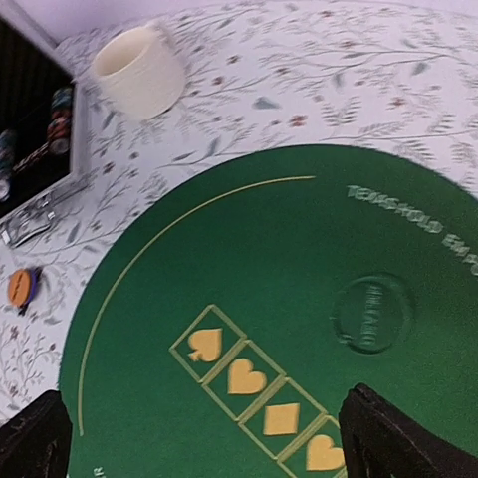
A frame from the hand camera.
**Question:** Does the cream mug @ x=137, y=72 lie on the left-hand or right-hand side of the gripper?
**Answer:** Left.

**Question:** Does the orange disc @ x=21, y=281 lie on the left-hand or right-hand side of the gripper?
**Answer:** Left.

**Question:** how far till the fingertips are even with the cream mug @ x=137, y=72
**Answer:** Around 330 mm.

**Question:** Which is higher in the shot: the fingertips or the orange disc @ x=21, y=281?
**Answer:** The orange disc @ x=21, y=281.

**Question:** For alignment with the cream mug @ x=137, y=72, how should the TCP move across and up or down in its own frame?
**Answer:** 71 mm to the left, 107 mm up.

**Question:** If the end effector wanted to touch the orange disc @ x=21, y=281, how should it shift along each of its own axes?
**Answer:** 227 mm to the left, 127 mm down, 264 mm forward.

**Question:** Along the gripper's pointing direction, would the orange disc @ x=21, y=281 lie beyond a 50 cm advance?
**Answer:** No.

